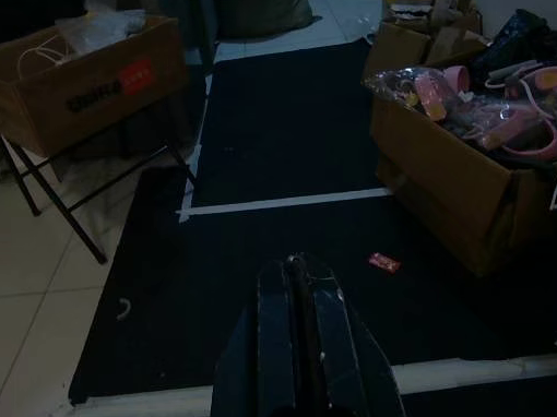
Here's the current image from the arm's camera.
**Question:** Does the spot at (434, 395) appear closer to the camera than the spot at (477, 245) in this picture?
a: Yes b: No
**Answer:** a

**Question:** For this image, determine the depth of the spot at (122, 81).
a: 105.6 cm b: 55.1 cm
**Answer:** a

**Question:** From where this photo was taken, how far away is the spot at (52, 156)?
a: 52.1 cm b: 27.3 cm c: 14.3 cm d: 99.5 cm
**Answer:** d

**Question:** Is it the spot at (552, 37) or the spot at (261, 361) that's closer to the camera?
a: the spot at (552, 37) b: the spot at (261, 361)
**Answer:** b

